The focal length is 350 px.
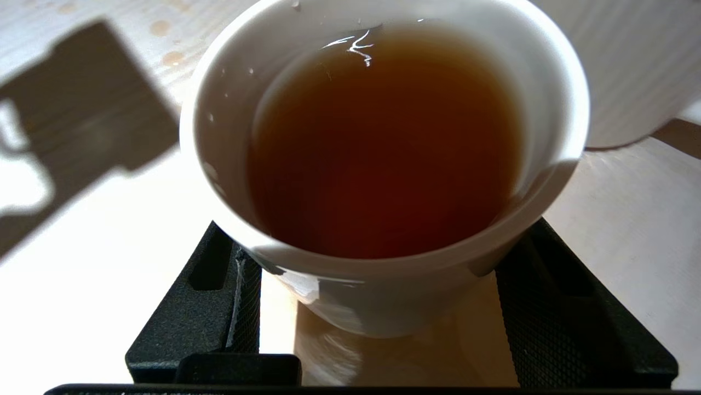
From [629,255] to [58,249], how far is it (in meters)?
0.29

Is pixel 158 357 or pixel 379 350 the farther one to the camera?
pixel 379 350

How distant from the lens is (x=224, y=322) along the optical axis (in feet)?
0.22

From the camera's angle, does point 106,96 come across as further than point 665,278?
Yes

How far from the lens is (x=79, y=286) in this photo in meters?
0.18

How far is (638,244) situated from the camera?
16.7 centimetres

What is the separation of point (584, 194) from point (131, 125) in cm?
25.8

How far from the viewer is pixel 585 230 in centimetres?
17.1

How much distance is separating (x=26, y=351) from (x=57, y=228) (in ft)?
0.20

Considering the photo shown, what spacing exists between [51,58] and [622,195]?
14.16 inches

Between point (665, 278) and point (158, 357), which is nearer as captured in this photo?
point (158, 357)

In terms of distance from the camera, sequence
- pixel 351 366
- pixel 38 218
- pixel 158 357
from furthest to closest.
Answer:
pixel 38 218
pixel 351 366
pixel 158 357

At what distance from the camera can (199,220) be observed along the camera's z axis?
18.5 centimetres

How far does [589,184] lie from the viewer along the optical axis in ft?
0.59

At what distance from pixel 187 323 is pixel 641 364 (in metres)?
0.08

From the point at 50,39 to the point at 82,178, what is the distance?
121mm

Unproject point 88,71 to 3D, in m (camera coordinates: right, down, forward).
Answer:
(-0.173, -0.084, 0.229)

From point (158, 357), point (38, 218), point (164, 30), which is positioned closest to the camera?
point (158, 357)

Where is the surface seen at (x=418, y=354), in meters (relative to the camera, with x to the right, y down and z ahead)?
(0.030, 0.070, 0.157)

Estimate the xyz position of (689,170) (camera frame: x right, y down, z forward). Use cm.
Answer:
(17.6, -1.5, 18.0)

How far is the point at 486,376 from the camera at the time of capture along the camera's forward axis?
151mm

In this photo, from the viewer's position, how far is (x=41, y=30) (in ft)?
0.81

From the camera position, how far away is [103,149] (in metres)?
0.21
